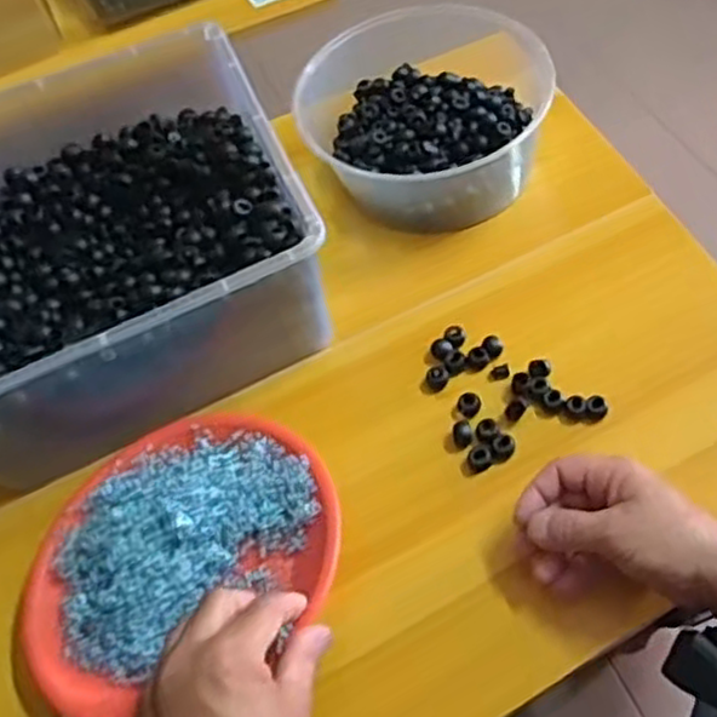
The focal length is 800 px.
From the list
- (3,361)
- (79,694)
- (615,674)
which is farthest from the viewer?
(615,674)

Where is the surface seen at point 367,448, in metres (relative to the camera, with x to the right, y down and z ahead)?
(0.013, 0.061, 0.613)

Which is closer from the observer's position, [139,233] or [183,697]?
[183,697]

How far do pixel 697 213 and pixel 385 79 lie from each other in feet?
2.502

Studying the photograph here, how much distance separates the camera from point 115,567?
1.939 feet

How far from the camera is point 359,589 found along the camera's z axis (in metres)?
0.573

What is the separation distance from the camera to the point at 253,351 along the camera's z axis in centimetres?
66.3

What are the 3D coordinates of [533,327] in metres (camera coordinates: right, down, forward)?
(0.141, -0.025, 0.630)

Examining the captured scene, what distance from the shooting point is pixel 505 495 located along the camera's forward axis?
58.6 centimetres

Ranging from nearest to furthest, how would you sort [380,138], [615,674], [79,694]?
1. [79,694]
2. [380,138]
3. [615,674]

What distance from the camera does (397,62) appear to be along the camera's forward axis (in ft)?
2.491

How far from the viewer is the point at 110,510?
61.5cm

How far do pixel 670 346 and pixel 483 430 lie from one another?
0.156 metres

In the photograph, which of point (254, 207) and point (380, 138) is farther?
point (380, 138)

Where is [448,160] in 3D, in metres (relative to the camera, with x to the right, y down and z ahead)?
(0.080, -0.175, 0.689)

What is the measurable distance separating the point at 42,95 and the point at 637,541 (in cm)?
59.3

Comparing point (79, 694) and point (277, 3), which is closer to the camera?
point (79, 694)

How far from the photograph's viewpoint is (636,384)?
58.8 cm

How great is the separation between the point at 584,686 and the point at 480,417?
477 mm

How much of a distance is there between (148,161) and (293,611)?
1.352 feet

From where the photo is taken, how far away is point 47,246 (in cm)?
72.6

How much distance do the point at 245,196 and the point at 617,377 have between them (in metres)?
0.323

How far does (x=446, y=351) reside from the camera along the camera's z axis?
640mm
